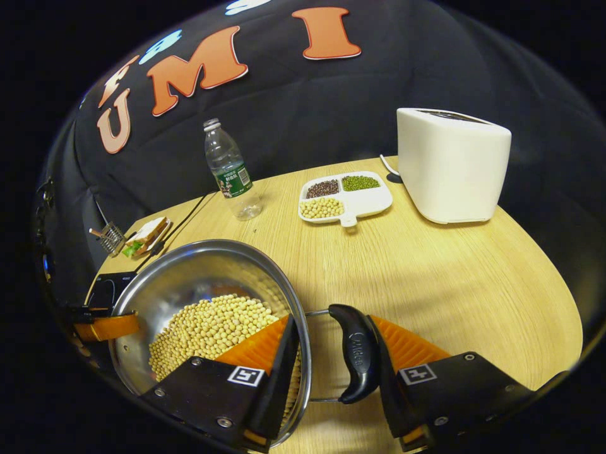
How far does the camera sit from point <419, 162>? A rough figure will do.
215 mm
Can you estimate how far point <300, 206> is from point <223, 179>? A rough figure will do.
146 mm
Checking: how far is point <492, 222> from point <263, 239>? A rough figure will do.
359 mm
Can you estimate how far point <365, 299> is from point <439, 135>? A rough figure will do.
210 mm
Depth of point <300, 206> from the viewer? A rough figure will do.
332 mm
what depth is point <263, 239> at
A rough figure will do.
318 mm
Can you tell if point <492, 222> is more than 400 mm away from the camera? Reply YES or NO.
NO
